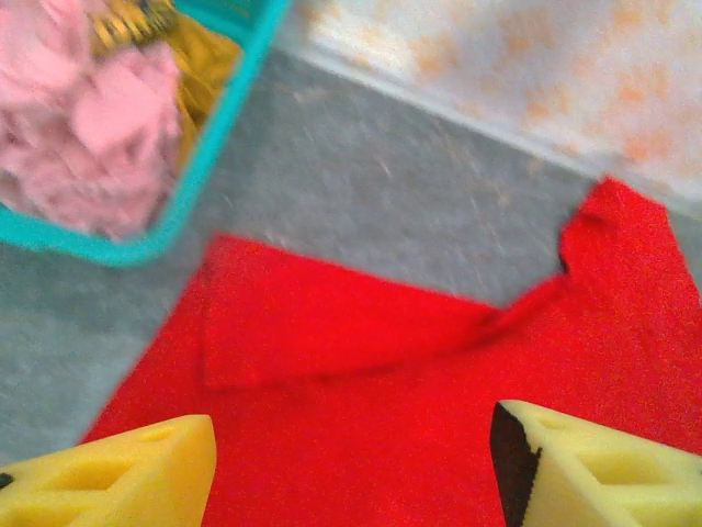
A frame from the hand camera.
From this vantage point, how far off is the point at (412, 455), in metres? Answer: Roughly 0.334 metres.
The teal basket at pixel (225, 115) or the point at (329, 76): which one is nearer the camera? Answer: It looks like the teal basket at pixel (225, 115) is nearer.
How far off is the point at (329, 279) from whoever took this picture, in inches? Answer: Somewhere near 14.8 inches.
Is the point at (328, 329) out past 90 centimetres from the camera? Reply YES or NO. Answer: NO.
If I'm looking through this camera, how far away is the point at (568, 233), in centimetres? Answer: About 47.1 centimetres.
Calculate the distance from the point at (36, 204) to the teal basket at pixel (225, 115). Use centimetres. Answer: The distance is about 14.5 centimetres.
